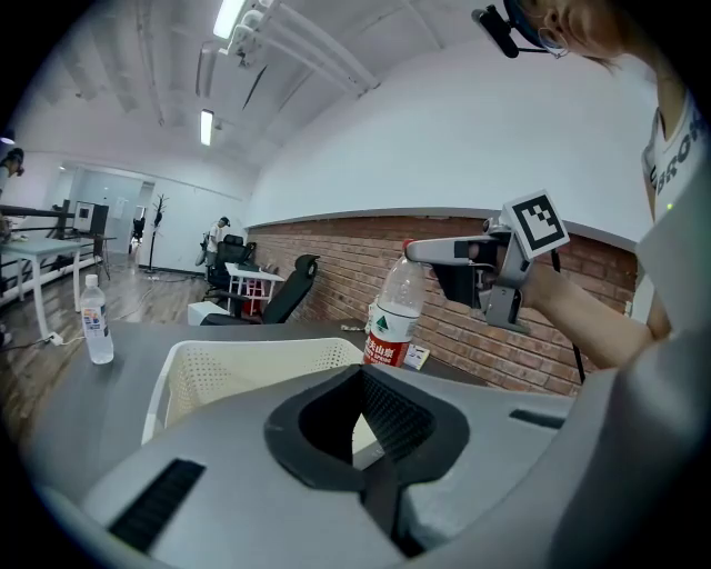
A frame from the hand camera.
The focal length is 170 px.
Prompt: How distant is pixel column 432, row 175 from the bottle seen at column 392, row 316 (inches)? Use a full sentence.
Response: The bottle seen at column 392, row 316 and pixel column 432, row 175 are 31.1 in apart.

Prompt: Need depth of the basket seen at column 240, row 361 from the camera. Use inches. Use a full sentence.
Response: From the lens, the basket seen at column 240, row 361 is about 10.7 in away.

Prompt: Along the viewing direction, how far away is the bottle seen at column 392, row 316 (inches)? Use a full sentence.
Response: The picture puts the bottle seen at column 392, row 316 at a depth of 8.7 in.

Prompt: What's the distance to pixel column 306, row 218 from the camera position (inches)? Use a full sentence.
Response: The scene depth at pixel column 306, row 218 is 60.3 in.

